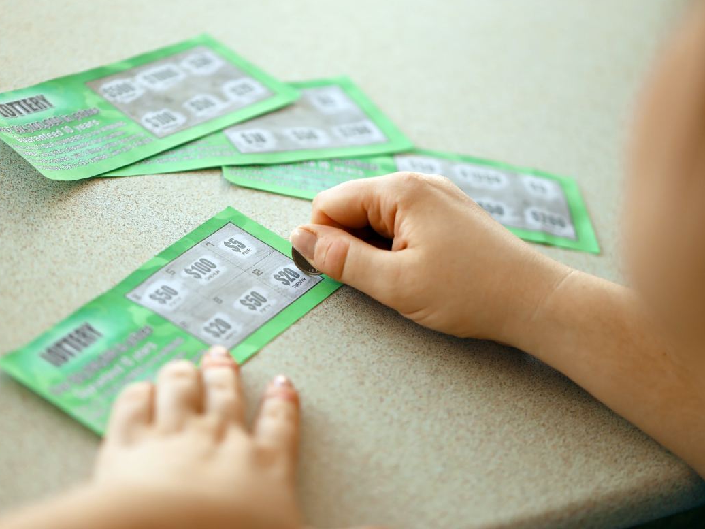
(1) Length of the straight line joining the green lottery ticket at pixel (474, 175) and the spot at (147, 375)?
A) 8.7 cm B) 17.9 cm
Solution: B
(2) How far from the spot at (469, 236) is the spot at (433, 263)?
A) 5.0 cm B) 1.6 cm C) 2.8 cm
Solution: B
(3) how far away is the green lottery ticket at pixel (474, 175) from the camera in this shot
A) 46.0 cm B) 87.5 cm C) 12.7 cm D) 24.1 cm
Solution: A
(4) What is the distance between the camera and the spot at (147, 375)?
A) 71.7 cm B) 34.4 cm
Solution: B
